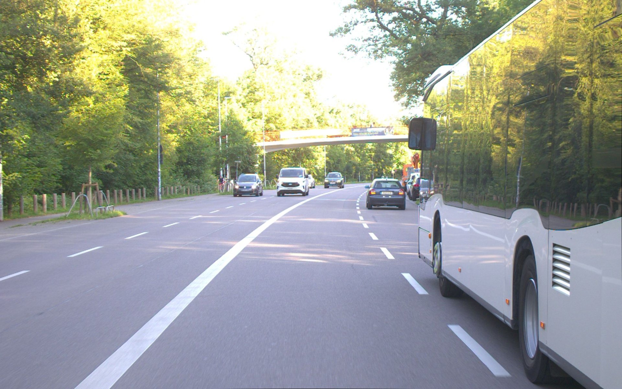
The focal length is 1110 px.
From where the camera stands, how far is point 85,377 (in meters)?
8.26

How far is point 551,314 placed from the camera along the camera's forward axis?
780 centimetres

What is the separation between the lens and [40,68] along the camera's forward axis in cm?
3949

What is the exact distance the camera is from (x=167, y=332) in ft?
35.4

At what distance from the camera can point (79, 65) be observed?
37.7 metres

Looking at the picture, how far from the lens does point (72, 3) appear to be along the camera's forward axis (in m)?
37.6

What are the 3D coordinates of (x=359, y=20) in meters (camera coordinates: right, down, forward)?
(2.52, -8.49, 55.87)

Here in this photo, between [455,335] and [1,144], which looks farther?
[1,144]

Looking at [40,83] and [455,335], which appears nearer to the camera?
[455,335]

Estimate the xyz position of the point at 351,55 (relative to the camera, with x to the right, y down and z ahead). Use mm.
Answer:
(2190, -6985, 57909)

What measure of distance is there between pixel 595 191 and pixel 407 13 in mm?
50151

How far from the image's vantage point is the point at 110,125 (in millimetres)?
40507

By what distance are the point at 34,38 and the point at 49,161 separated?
1766 cm

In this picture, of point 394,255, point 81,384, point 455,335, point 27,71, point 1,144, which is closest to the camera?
point 81,384

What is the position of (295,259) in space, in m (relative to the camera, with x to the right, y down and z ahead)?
(-0.23, 1.22, 19.62)

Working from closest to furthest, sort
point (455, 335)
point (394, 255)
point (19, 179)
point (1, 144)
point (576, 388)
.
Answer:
point (576, 388)
point (455, 335)
point (394, 255)
point (1, 144)
point (19, 179)

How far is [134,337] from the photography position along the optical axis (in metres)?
10.5

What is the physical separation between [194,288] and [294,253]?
6.49 meters

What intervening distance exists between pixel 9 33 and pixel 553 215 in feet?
95.9

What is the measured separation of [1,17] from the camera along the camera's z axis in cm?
3375

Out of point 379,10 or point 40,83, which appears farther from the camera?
point 379,10

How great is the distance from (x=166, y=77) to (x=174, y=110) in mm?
10514

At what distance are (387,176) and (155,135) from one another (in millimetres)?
24856
